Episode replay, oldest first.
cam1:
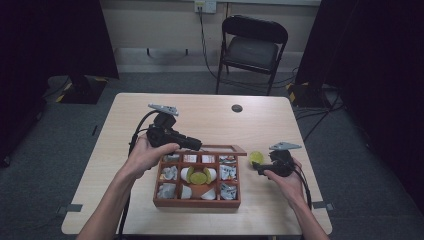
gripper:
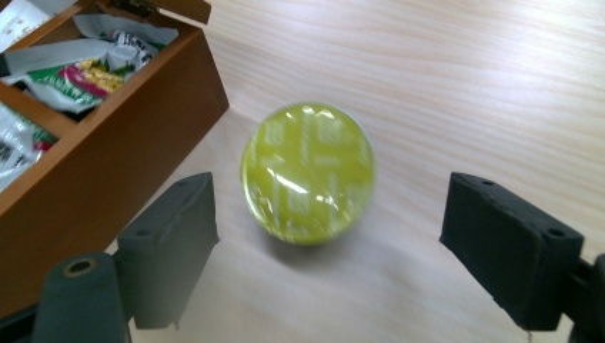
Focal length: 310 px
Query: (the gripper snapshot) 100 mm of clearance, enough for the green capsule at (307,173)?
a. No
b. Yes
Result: b
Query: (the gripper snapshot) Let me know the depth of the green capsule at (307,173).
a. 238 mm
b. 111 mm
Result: b
